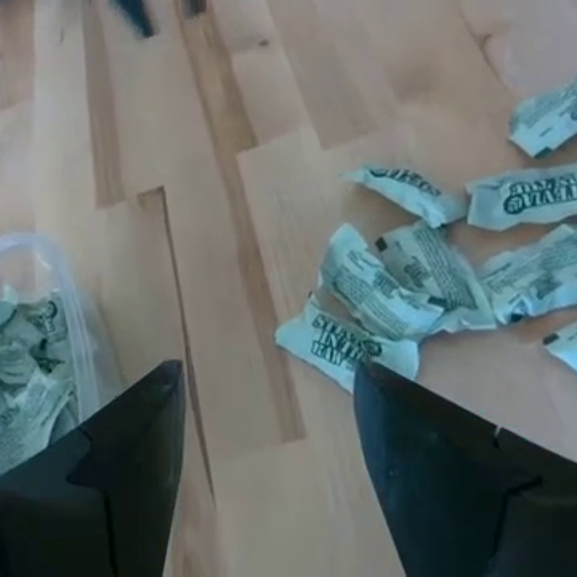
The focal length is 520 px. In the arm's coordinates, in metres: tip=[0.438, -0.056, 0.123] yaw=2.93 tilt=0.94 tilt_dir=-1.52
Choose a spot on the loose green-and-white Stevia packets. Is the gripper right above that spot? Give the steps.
Loose green-and-white Stevia packets: pixel (548, 193)
Where the gripper would land: (348, 484)
Error right in the image ≈ 0.094 m
Error up in the image ≈ 0.101 m
Image right, in the arm's axes = (cos(yaw), sin(yaw)) = (cos(2.93), sin(2.93)) = (-0.978, 0.210)
Image up, in the arm's axes = (-sin(yaw), cos(yaw)) = (-0.210, -0.978)
Move = error right × image right + error up × image up = 0.094 × (-0.978, 0.210) + 0.101 × (-0.210, -0.978) = (-0.113, -0.079) m
Target = tip + move = (0.438, -0.056) + (-0.113, -0.079) = (0.325, -0.135) m
Length of the move = √((-0.113)² + (-0.079)²) = 0.138 m
Lined up (within 0.02 m)? 0.138 ≥ 0.02, so no
